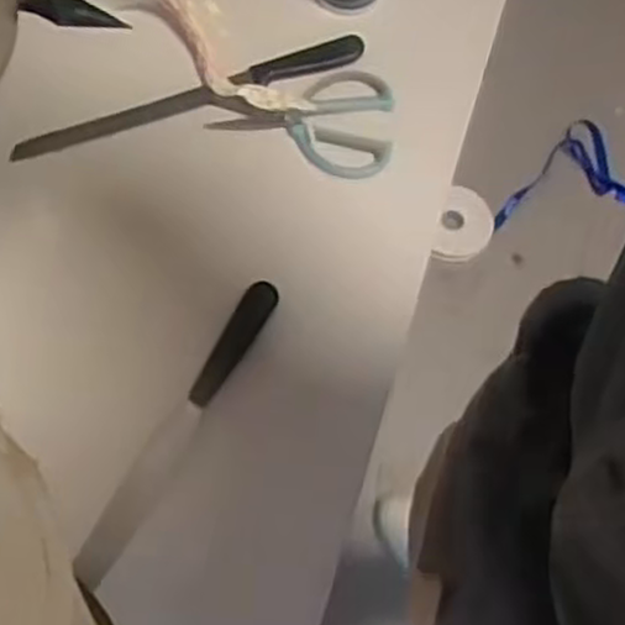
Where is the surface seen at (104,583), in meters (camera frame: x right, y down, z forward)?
(-0.162, 0.207, 0.718)

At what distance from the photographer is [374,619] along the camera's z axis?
1539mm

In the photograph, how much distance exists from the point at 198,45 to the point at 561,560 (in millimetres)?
671

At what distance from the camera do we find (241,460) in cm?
79.5

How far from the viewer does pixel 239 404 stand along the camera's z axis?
0.821 m

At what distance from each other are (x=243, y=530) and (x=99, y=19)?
0.549 m

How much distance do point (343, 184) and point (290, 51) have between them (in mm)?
176

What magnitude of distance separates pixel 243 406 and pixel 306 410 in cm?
5.5

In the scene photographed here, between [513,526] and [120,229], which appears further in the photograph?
[120,229]

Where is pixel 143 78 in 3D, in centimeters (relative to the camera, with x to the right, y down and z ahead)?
(-19.0, -26.4, 99.8)

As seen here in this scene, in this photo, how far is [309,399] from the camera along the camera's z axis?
32.56 inches

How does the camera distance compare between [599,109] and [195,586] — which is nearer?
[195,586]

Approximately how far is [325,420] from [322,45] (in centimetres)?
38.6

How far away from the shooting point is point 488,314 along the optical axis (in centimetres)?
171.3

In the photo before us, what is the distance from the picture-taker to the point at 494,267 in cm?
176.1

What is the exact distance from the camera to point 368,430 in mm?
808

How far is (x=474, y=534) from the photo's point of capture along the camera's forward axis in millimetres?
527

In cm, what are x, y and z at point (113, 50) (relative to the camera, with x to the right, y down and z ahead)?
(-22.0, -28.9, 97.0)

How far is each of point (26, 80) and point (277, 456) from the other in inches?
20.20

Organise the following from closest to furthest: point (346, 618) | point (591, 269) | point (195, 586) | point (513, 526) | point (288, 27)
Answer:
1. point (513, 526)
2. point (195, 586)
3. point (288, 27)
4. point (346, 618)
5. point (591, 269)

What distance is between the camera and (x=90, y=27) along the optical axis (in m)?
0.948

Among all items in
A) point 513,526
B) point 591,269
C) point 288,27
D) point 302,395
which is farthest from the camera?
point 591,269

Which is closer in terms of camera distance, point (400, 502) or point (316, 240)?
point (316, 240)
